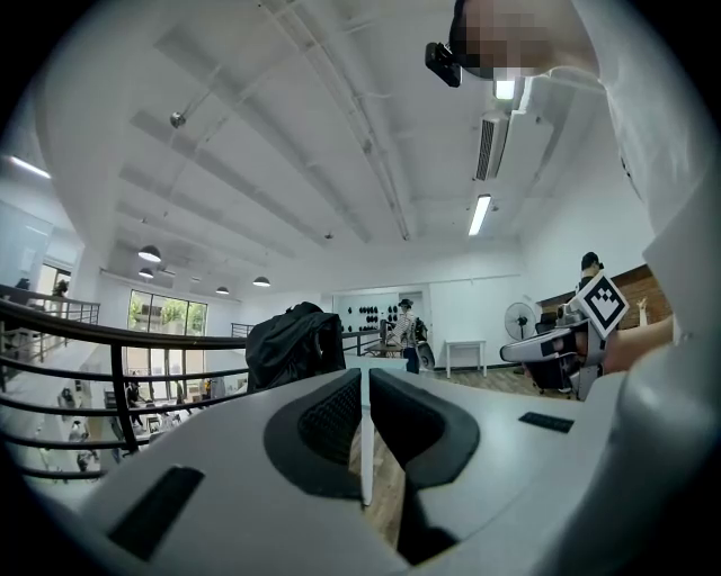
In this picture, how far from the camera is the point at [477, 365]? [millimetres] 3380 mm
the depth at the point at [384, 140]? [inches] 75.2 in
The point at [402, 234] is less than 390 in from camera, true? Yes
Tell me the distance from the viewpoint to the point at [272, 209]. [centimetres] 352.8 cm
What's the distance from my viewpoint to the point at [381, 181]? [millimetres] 2663 mm
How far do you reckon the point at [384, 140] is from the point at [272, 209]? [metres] 2.922 m
